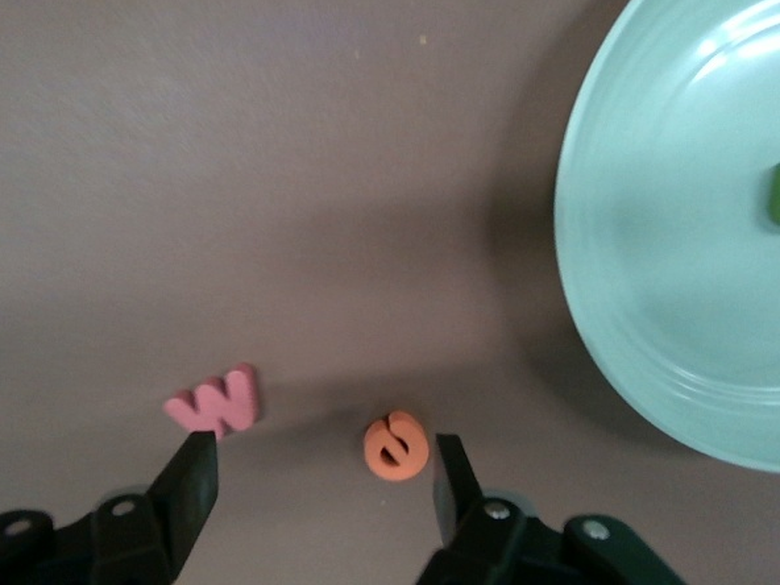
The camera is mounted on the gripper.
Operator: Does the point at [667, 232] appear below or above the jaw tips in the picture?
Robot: Above
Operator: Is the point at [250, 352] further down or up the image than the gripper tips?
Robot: Up
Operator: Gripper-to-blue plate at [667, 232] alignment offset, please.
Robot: Right by 12.2cm; up by 7.1cm
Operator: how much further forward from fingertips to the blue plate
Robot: 2.7cm
